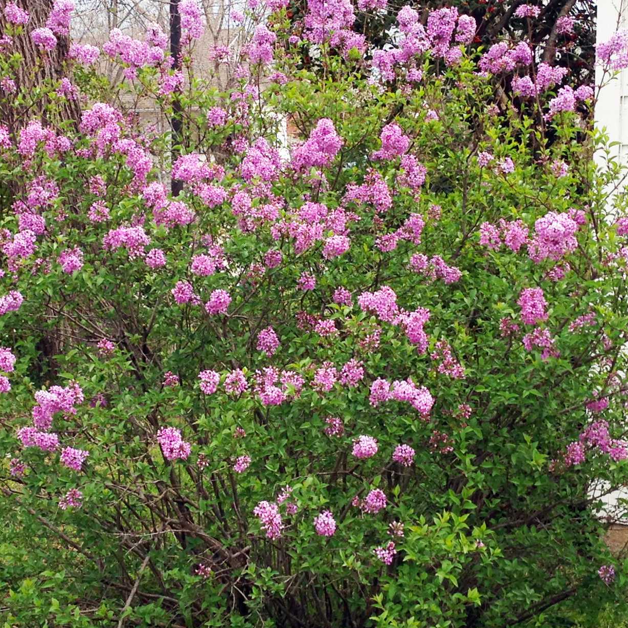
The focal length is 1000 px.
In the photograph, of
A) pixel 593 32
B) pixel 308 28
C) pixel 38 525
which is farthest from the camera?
pixel 593 32

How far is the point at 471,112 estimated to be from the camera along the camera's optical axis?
3874 millimetres

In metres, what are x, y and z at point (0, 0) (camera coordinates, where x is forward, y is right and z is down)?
(6.19, -1.92, -1.92)

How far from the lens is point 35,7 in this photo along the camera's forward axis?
20.8 ft

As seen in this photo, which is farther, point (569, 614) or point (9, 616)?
point (569, 614)

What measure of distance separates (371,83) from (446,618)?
1965 mm

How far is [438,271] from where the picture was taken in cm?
321

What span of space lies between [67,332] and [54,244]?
451mm

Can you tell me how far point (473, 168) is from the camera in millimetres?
3556

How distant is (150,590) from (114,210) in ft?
4.43

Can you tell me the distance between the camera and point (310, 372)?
281 centimetres

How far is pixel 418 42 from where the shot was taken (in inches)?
146

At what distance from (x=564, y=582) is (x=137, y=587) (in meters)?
1.39

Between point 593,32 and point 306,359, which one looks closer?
point 306,359

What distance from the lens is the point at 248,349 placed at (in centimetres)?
334

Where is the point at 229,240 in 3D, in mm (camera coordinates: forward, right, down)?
(3058, -258, -222)

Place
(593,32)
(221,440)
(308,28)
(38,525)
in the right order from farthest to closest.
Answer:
(593,32) > (308,28) > (38,525) > (221,440)

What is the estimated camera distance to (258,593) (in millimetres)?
2977

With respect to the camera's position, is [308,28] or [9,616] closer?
[9,616]

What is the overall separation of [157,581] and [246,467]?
1000 mm

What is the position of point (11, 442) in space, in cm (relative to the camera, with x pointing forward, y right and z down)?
(310, -95, 40)

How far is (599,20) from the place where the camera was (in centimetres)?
469

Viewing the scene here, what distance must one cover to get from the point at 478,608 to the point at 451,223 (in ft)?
4.28
